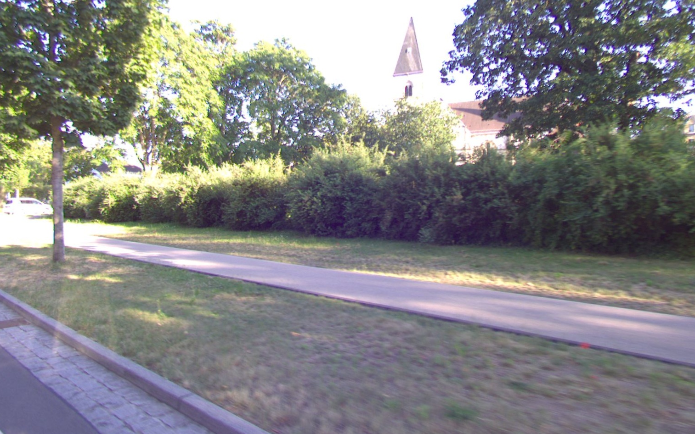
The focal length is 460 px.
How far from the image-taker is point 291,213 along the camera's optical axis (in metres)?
15.0

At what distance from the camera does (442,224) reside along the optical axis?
10.1m

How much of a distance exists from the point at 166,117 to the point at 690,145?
177 ft

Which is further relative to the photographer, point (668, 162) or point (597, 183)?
point (597, 183)

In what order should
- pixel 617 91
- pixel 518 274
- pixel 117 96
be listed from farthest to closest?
pixel 617 91 → pixel 117 96 → pixel 518 274

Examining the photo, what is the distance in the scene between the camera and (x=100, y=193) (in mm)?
24033

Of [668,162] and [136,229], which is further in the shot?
[136,229]

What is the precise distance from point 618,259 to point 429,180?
4.25 metres

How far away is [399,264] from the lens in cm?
889

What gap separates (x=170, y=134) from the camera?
57.6 metres

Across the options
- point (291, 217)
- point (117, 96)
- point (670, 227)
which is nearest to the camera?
point (670, 227)

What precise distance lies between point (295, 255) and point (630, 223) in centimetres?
665

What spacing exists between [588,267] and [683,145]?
2625 millimetres

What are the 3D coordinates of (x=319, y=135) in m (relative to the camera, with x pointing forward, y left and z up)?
(69.85, 4.29, 12.27)

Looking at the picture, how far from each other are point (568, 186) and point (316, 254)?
5.45 metres

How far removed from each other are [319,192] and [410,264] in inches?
176

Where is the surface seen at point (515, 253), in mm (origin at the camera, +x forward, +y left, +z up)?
(8795, -3196, -659)

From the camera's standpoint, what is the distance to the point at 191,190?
57.1ft

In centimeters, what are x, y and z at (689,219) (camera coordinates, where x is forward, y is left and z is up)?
(712, -526, -3)

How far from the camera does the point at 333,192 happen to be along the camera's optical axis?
1227 centimetres

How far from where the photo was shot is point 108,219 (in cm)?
2243

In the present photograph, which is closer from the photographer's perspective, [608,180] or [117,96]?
[608,180]

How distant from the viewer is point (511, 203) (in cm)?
914
